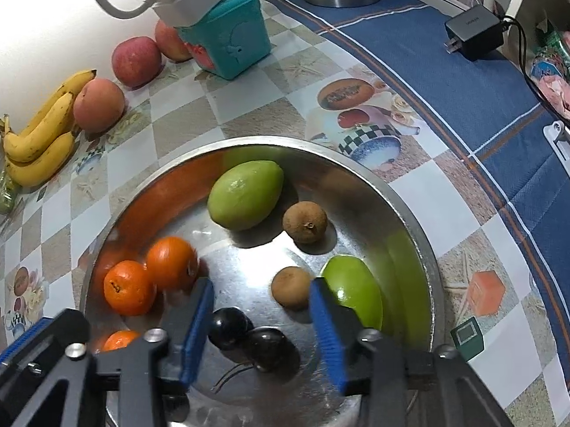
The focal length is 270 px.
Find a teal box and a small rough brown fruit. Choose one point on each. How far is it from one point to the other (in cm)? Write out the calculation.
Teal box: at (230, 38), depth ~ 22.5 cm
Small rough brown fruit: at (305, 219), depth ~ 15.6 cm
Gap across the image ~ 18.6 cm
Depth gap = 22.5 - 15.6 = 6.9 cm
Distance = sqrt(gap across the image**2 + depth gap**2) = sqrt(18.6**2 + 6.9**2) = 19.8 cm
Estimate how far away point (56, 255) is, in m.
0.242
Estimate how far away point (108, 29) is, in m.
0.296
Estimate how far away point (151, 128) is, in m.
0.268
